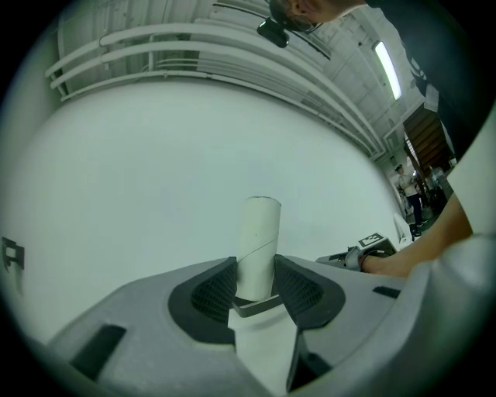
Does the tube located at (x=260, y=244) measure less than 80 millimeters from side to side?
yes
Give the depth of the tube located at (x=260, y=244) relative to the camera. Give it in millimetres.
It's about 112 millimeters away.
